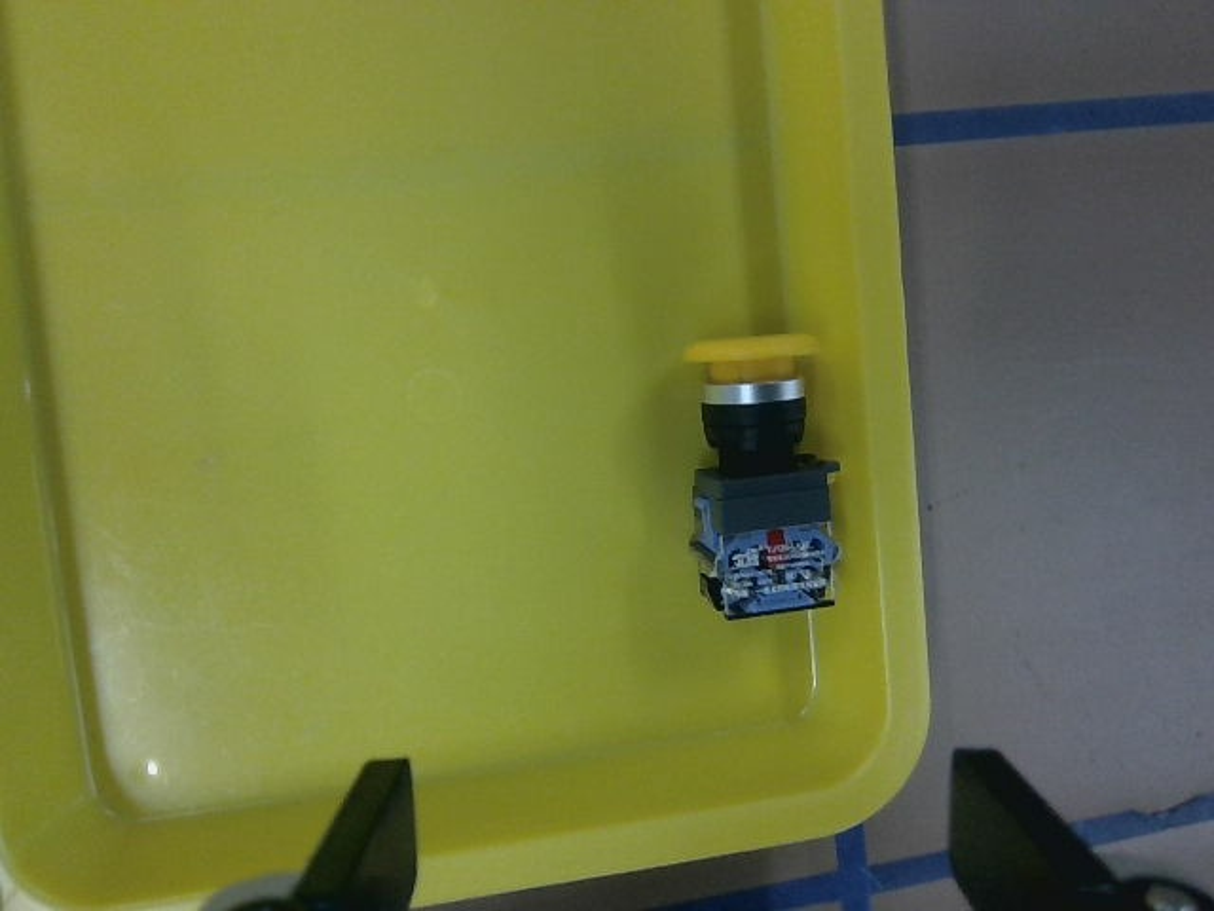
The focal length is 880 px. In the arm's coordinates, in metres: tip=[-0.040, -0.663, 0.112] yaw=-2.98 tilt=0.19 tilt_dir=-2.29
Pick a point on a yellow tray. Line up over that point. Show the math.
Yellow tray: at (365, 274)
Where the gripper would land: (601, 650)
Offset right in the picture ≈ -0.065 m
Offset up in the picture ≈ 0.111 m
Picture right, in the arm's axes = (cos(yaw), sin(yaw)) = (cos(-2.98), sin(-2.98)) = (-0.987, -0.161)
Picture up, in the arm's axes = (-sin(yaw), cos(yaw)) = (0.161, -0.987)
Move = offset right × picture right + offset up × picture up = -0.065 × (-0.987, -0.161) + 0.111 × (0.161, -0.987) = (0.082, -0.099) m
Goal = tip + move = (-0.040, -0.663) + (0.082, -0.099) = (0.042, -0.762) m
Distance to move = √(0.082² + (-0.099)²) = 0.129 m
Lined up to begin with (within 0.02 m)? 0.129 ≥ 0.02, so no
